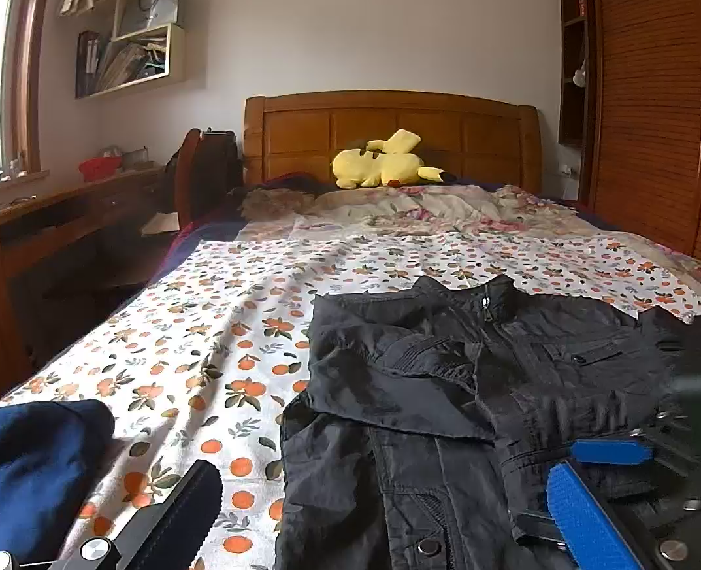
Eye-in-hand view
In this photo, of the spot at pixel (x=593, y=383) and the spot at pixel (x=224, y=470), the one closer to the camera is the spot at pixel (x=224, y=470).
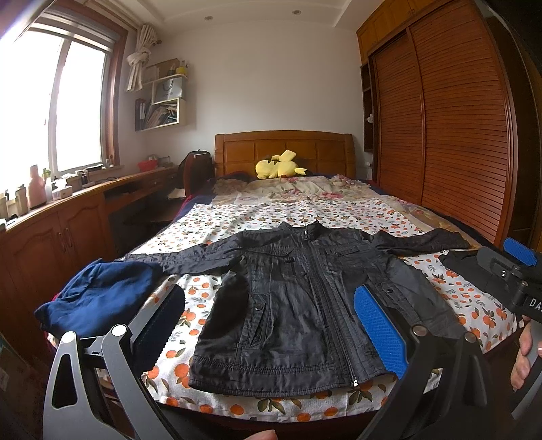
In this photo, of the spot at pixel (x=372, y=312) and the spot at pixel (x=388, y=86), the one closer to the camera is the spot at pixel (x=372, y=312).
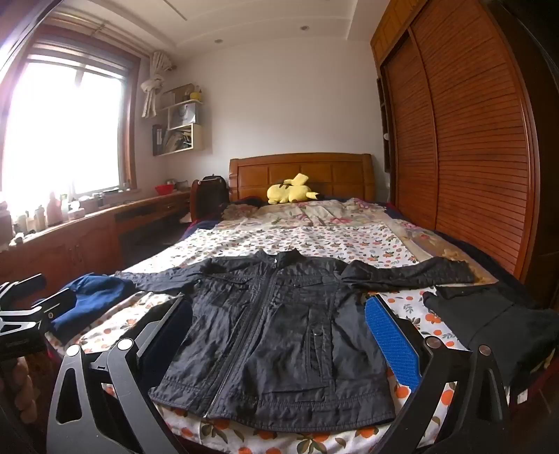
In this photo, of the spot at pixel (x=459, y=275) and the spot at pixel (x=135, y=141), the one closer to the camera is the spot at pixel (x=459, y=275).
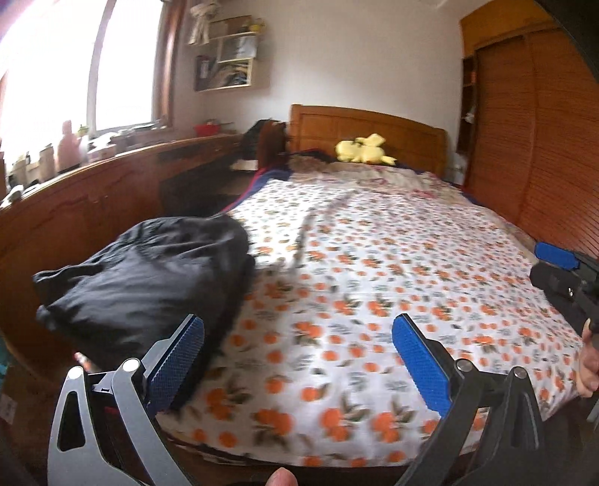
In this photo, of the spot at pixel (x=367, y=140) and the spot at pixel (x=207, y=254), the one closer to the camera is the spot at pixel (x=207, y=254).
